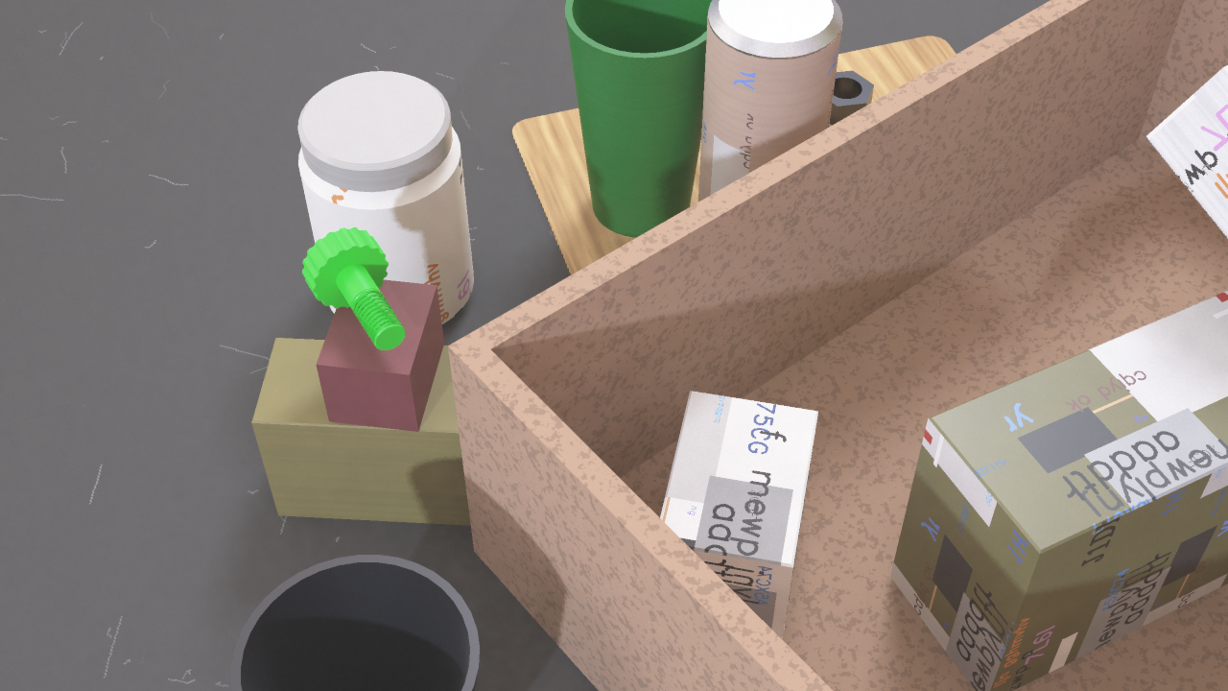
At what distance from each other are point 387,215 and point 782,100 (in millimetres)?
163

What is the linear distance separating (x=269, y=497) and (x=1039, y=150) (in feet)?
1.200

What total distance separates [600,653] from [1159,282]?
12.61 inches

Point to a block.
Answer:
(377, 373)

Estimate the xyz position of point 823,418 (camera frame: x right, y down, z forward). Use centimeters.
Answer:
(8.6, 3.0, 63.3)

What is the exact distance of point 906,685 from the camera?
1.810 feet

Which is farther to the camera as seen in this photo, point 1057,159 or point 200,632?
point 1057,159

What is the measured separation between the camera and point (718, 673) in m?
0.454

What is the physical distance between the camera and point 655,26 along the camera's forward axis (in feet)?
2.228

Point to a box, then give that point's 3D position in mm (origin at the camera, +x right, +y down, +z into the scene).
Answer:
(743, 494), at (45, 52, 532)

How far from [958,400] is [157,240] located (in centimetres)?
36.9

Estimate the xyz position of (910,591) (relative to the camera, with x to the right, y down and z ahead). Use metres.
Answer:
(0.110, 0.091, 0.569)

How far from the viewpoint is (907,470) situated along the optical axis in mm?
615

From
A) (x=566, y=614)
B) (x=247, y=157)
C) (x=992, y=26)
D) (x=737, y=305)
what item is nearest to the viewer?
(x=566, y=614)

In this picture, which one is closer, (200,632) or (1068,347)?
(200,632)

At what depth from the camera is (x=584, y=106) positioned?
2.164ft

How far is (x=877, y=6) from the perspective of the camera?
82.7 cm

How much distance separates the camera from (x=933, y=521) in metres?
0.532

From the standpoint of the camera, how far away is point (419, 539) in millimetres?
599
